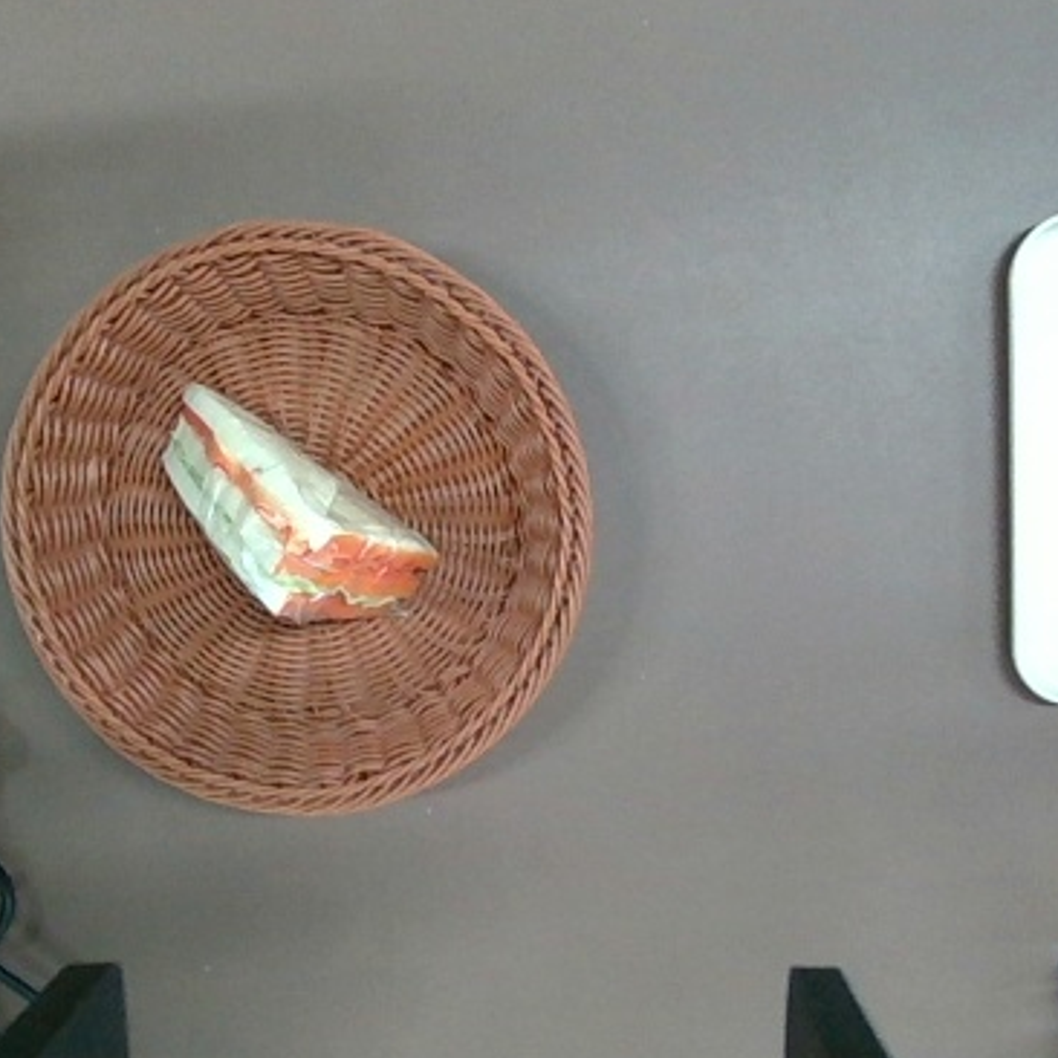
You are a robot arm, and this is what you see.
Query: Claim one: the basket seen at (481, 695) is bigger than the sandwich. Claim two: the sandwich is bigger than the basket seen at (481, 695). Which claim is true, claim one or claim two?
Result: claim one
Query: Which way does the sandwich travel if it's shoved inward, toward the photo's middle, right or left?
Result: right
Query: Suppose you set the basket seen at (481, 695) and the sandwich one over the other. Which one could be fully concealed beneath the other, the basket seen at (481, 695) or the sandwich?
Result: the sandwich
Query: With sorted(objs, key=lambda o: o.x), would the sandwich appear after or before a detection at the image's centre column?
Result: before
